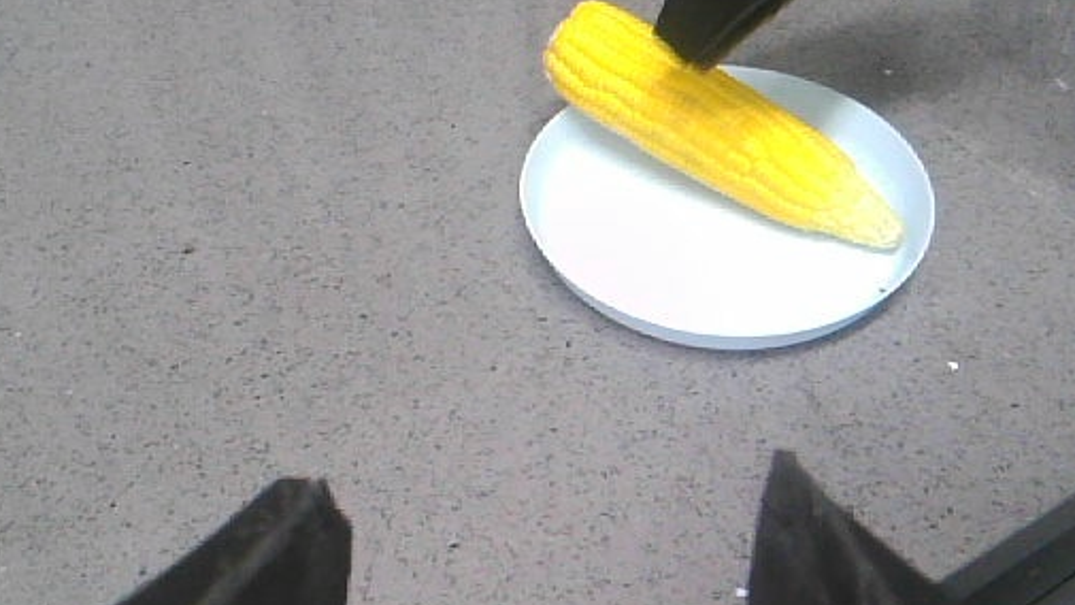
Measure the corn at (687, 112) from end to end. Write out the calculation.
True span ~ 17.9 cm
Endpoints: (555, 30), (897, 244)
Apparent span = sqrt((897 - 555)**2 + (244 - 30)**2) = 403 px
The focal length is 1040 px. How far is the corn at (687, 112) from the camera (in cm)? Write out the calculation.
Distance = focal length * true span / apparent span = 1040 * 17.9 / 403 = 46.2 cm
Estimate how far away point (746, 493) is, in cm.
37.9
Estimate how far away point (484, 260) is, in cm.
46.4
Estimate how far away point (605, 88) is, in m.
0.47
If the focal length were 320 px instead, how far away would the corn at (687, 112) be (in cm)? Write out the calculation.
Distance = focal length * true span / apparent span = 320 * 17.9 / 403 = 14.2 cm
